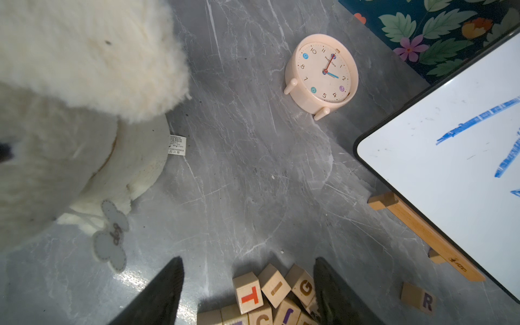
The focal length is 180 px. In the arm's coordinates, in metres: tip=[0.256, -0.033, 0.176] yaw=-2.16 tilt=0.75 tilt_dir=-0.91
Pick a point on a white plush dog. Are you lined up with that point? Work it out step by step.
White plush dog: at (94, 73)
Spot straight below the gripper: (217, 231)
Offset right in the image ≈ -0.068 m
Offset up in the image ≈ 0.071 m
Image right, in the arm's axes = (cos(yaw), sin(yaw)) = (cos(-2.16), sin(-2.16)) = (-0.556, -0.831)
Image up, in the arm's axes = (-sin(yaw), cos(yaw)) = (0.831, -0.556)
Move = offset right × image right + offset up × image up = -0.068 × (-0.556, -0.831) + 0.071 × (0.831, -0.556) = (0.097, 0.017) m
New position = tip + move = (0.256, -0.033) + (0.097, 0.017) = (0.353, -0.016) m
Distance to move = √(0.097² + 0.017²) = 0.098 m
Lined up (within 0.02 m)? 0.098 ≥ 0.02, so no
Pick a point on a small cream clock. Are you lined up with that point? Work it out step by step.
Small cream clock: at (322, 78)
Spot straight below the gripper: (217, 231)
Offset right in the image ≈ 0.161 m
Offset up in the image ≈ 0.229 m
Image right, in the arm's axes = (cos(yaw), sin(yaw)) = (cos(-2.16), sin(-2.16)) = (-0.556, -0.831)
Image up, in the arm's axes = (-sin(yaw), cos(yaw)) = (0.831, -0.556)
Move = offset right × image right + offset up × image up = 0.161 × (-0.556, -0.831) + 0.229 × (0.831, -0.556) = (0.101, -0.261) m
New position = tip + move = (0.256, -0.033) + (0.101, -0.261) = (0.357, -0.294) m
Distance to move = √(0.101² + (-0.261)²) = 0.280 m
Lined up (within 0.02 m)? 0.280 ≥ 0.02, so no
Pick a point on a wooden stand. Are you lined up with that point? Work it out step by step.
Wooden stand: at (389, 201)
Spot straight below the gripper: (217, 231)
Offset right in the image ≈ 0.252 m
Offset up in the image ≈ 0.039 m
Image right, in the arm's axes = (cos(yaw), sin(yaw)) = (cos(-2.16), sin(-2.16)) = (-0.556, -0.831)
Image up, in the arm's axes = (-sin(yaw), cos(yaw)) = (0.831, -0.556)
Move = offset right × image right + offset up × image up = 0.252 × (-0.556, -0.831) + 0.039 × (0.831, -0.556) = (-0.108, -0.231) m
New position = tip + move = (0.256, -0.033) + (-0.108, -0.231) = (0.148, -0.264) m
Distance to move = √((-0.108)² + (-0.231)²) = 0.255 m
Lined up (within 0.02 m)? 0.255 ≥ 0.02, so no
